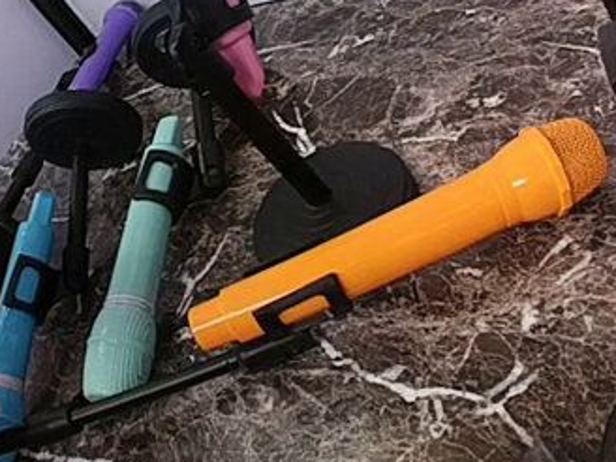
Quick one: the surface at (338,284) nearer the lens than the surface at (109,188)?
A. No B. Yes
B.
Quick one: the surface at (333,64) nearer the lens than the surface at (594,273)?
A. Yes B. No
B.
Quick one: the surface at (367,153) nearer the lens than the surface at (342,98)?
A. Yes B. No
A.
